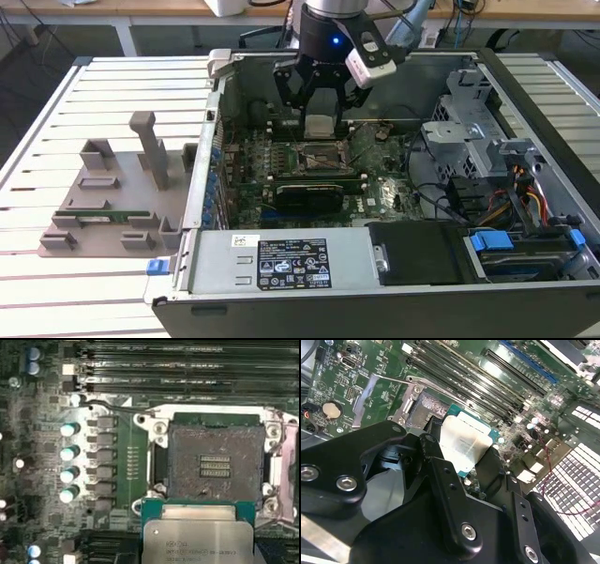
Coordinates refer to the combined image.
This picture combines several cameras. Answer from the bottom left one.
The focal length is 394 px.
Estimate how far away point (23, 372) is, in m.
0.252
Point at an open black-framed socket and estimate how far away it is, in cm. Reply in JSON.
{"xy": [210, 461], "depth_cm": 24.4}
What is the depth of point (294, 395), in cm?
24.2
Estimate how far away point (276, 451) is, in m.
0.239
